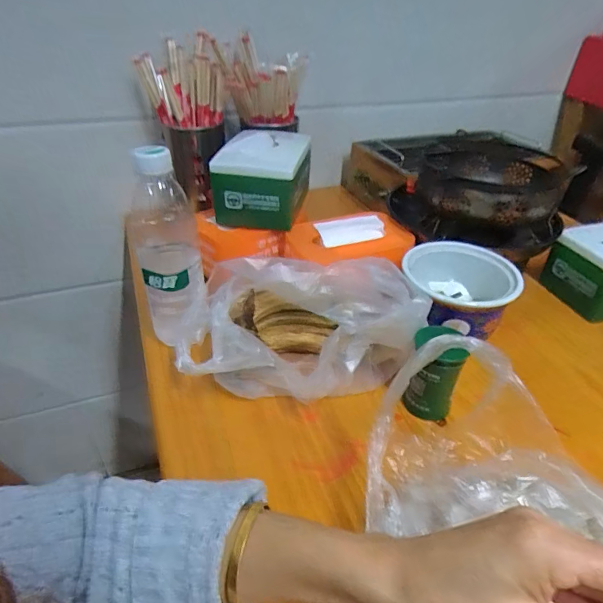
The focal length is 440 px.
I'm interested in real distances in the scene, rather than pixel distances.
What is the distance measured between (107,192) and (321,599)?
2.425 feet

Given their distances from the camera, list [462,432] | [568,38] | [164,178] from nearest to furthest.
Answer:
1. [462,432]
2. [164,178]
3. [568,38]

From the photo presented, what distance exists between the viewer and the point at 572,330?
0.551m

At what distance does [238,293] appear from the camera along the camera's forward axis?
48.1 cm

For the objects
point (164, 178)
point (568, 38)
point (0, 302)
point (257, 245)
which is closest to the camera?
point (164, 178)

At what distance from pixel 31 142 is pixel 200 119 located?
27.8cm

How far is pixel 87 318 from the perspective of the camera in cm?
89.1

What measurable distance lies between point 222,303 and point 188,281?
0.141 ft

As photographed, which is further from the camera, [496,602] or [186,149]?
[186,149]

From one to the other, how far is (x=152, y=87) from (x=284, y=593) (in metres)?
0.661

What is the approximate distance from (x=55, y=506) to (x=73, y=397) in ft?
2.517

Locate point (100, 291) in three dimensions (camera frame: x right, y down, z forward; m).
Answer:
(-0.394, -0.020, 0.865)

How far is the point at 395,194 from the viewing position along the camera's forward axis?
653mm

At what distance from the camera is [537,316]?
55.7 centimetres

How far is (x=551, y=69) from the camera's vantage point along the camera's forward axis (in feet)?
4.023

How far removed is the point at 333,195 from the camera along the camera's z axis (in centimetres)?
89.0

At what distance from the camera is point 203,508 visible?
0.285m

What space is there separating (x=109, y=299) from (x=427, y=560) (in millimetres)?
806

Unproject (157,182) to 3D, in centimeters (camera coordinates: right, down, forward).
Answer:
(-13.5, -11.1, 41.5)

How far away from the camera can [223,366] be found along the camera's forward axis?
41.2 centimetres

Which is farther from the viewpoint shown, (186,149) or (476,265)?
(186,149)

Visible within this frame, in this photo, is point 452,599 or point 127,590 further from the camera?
point 127,590

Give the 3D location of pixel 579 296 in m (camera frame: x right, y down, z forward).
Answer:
(0.358, -0.007, 0.569)
